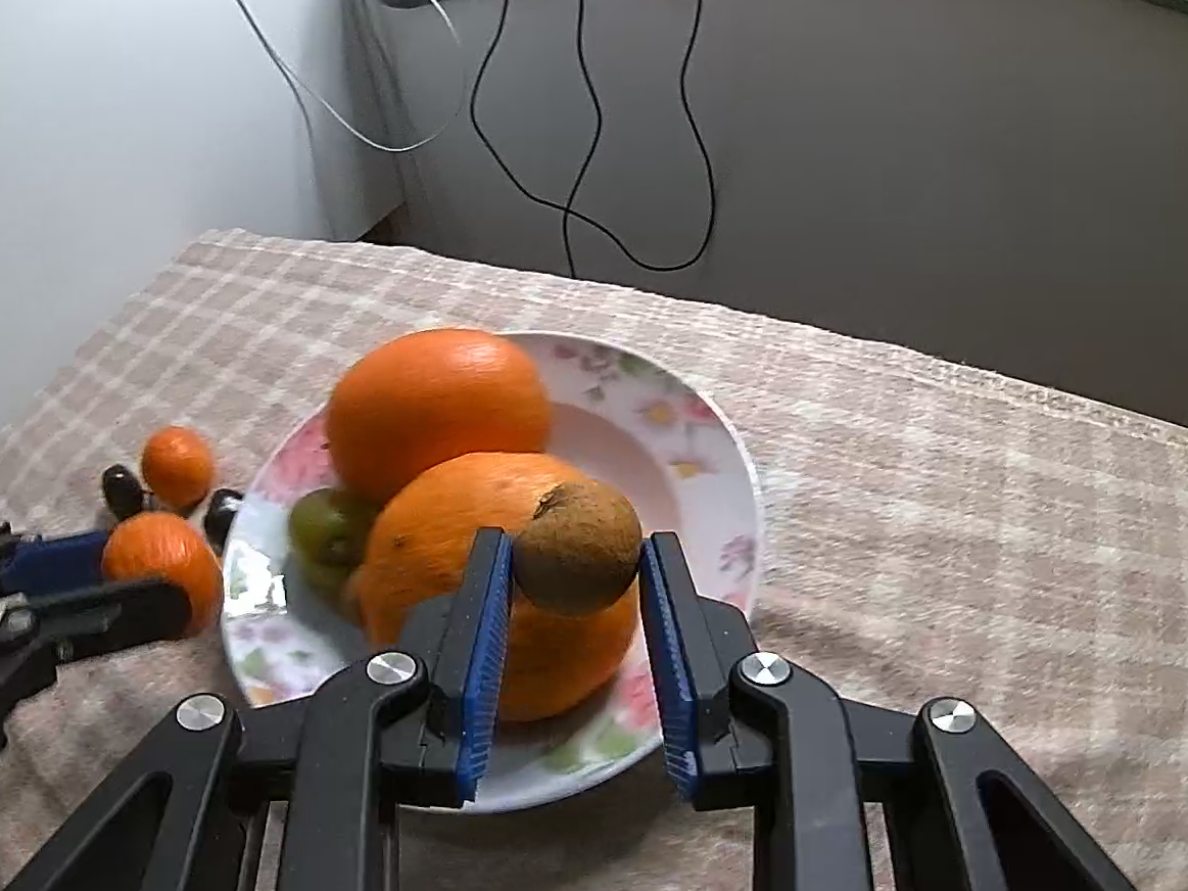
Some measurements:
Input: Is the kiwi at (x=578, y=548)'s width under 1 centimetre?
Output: no
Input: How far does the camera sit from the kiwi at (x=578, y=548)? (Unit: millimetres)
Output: 112 millimetres from the camera.
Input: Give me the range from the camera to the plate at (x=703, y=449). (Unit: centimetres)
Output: Approximately 20.4 centimetres.
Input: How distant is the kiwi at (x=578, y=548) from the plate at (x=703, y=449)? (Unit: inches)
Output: Best guess: 4.0 inches.
